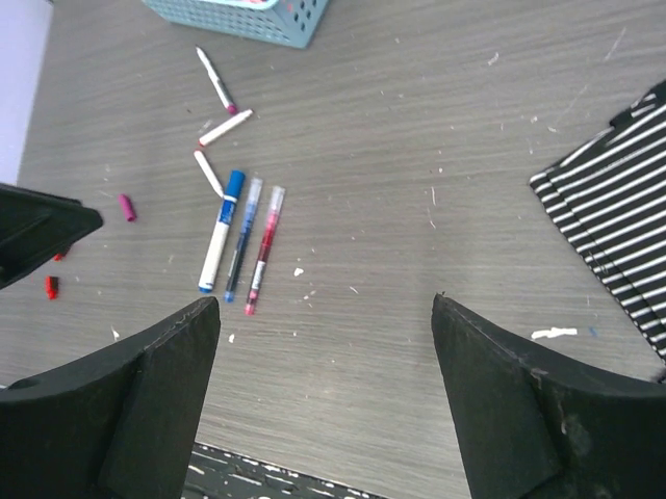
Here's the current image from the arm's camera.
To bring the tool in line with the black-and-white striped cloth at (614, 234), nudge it right.
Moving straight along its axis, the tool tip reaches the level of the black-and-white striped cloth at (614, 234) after 12 cm.
